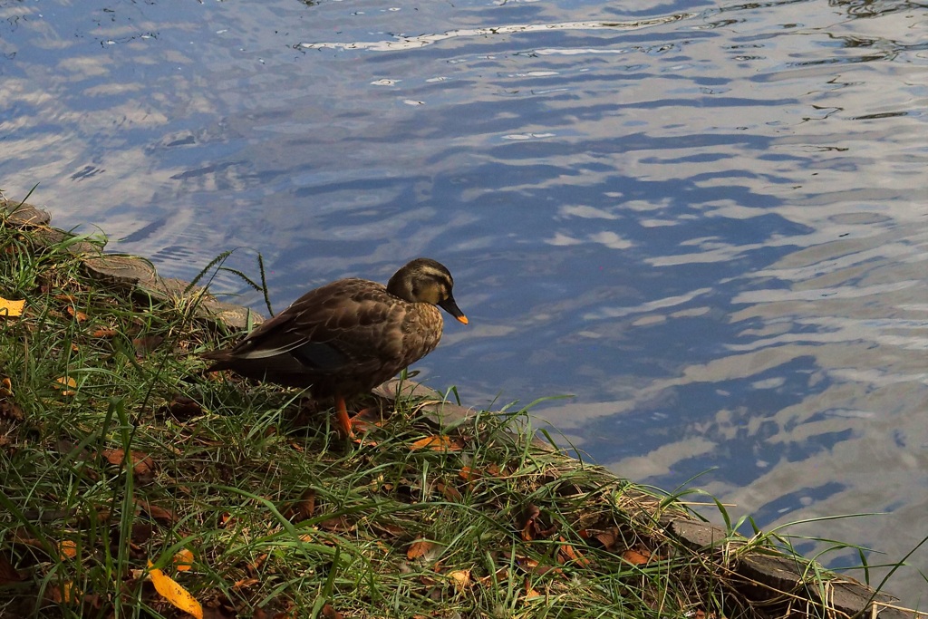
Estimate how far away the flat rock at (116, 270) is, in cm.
496.5
